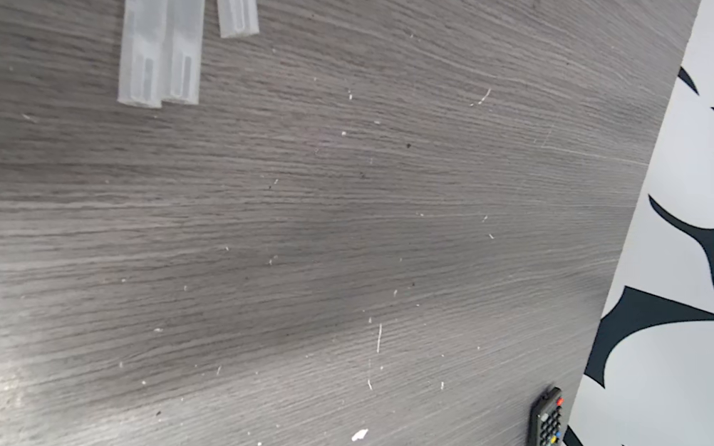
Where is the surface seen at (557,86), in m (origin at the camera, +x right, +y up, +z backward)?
(0.123, 0.082, -0.354)

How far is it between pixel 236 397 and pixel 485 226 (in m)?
0.195

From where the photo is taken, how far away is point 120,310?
14.6cm

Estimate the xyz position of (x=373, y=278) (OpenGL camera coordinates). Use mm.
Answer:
(6, -27, -251)

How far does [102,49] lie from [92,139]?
0.079 ft

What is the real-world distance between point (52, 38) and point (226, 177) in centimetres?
7.1

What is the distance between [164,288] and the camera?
0.516ft

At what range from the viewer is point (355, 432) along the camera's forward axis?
272 millimetres

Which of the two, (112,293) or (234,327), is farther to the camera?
(234,327)

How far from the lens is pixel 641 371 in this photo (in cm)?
61.0

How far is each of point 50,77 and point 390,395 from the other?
0.242 m

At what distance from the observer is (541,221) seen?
39.0cm

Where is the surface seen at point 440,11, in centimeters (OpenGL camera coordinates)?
(3.5, 9.1, -24.1)

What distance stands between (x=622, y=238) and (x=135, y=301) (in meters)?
0.514

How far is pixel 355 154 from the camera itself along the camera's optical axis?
0.219 metres

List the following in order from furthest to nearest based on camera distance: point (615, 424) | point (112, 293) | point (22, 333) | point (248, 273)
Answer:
point (615, 424) > point (248, 273) > point (112, 293) > point (22, 333)

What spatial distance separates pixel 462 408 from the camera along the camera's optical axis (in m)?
0.372

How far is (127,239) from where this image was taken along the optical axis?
0.143 meters

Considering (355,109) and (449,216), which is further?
(449,216)

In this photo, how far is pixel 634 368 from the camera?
2.017 ft

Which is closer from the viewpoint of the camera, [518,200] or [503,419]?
[518,200]

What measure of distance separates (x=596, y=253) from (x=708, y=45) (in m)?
0.234

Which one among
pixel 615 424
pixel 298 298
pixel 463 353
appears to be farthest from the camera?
pixel 615 424
